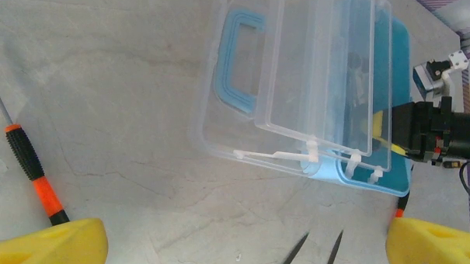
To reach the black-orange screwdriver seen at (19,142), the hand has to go left.
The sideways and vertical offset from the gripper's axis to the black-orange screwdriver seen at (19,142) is 6.9 inches left and 1.9 inches down.
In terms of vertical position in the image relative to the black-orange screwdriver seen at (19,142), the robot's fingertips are further down.
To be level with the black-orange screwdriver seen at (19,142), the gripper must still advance 5.4 inches.
